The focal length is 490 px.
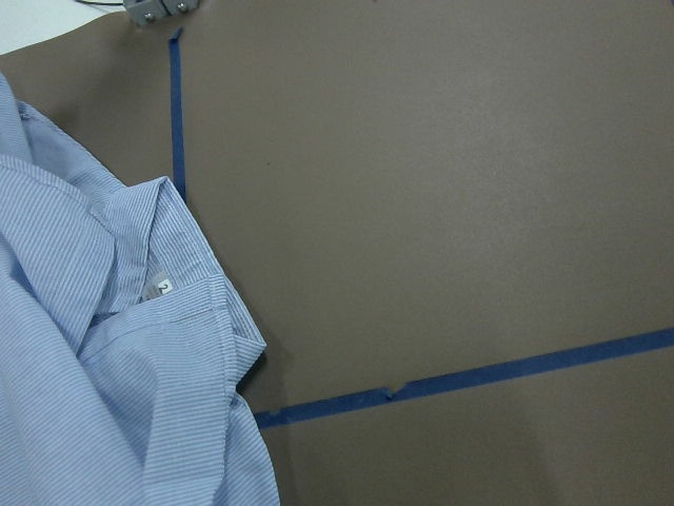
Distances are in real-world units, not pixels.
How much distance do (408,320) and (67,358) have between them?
207 mm

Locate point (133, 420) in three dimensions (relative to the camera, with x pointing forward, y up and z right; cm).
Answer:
(29.8, -10.3, -12.5)

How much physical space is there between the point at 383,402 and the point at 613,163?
217 mm

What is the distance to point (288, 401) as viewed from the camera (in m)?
0.303

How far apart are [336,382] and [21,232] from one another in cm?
22.5

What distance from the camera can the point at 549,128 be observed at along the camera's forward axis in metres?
0.342

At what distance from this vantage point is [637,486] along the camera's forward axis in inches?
9.98

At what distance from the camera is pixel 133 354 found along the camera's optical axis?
0.305 m

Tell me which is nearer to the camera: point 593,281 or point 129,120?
point 593,281

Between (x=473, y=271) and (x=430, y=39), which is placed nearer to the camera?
(x=473, y=271)

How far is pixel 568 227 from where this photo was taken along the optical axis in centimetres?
31.3

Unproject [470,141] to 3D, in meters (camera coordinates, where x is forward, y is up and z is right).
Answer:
(0.351, 0.079, 0.095)

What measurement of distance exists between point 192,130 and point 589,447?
362mm

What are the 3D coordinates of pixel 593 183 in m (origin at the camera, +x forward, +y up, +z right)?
(0.320, 0.044, 0.168)

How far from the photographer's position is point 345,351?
1.018 feet

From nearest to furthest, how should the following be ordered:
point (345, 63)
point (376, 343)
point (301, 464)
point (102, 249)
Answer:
point (301, 464) < point (376, 343) < point (102, 249) < point (345, 63)

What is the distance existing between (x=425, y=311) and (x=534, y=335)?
0.066m

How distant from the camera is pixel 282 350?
31.8cm

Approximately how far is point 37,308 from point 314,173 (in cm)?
20.5

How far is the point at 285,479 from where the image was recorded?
282 millimetres

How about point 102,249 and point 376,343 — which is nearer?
point 376,343

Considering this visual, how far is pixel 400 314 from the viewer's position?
313 mm

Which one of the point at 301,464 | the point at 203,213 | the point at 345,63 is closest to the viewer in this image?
the point at 301,464
